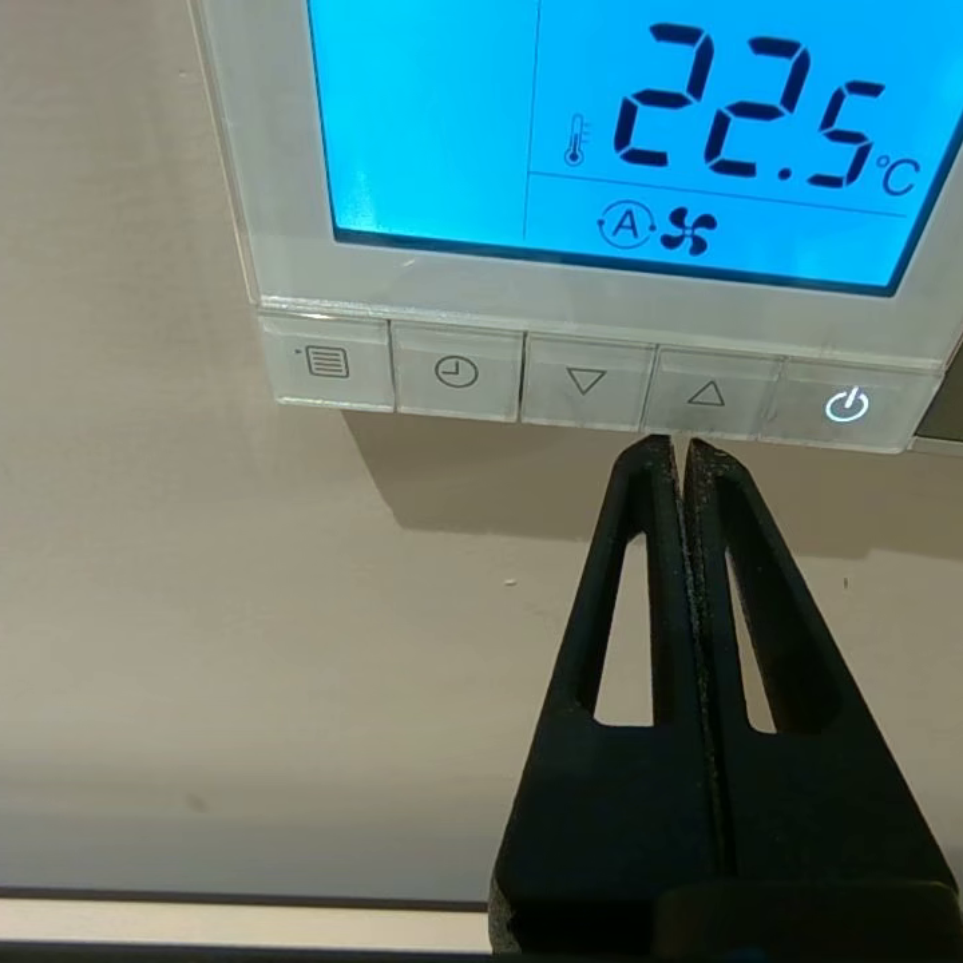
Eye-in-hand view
- Width across the pale grey-white power key seen at column 586, row 376, please. Roughly is fine.
- 16 millimeters
- what depth is the pale grey-white power key seen at column 586, row 376 at
Roughly is fine.
- 111 millimeters
